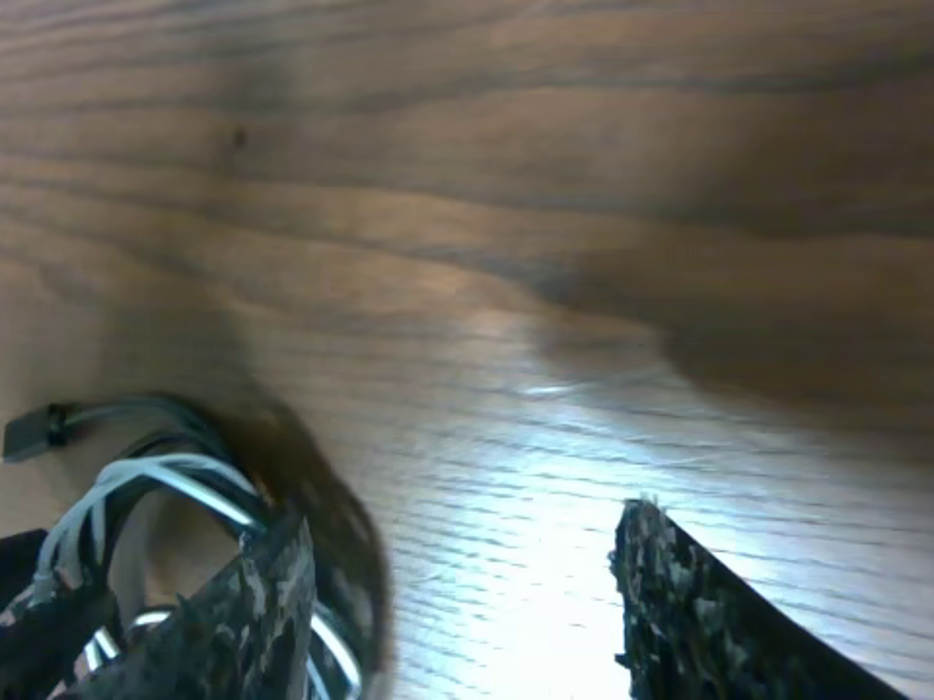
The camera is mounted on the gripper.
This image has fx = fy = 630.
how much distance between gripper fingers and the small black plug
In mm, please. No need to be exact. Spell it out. one hundred eighty-eight millimetres
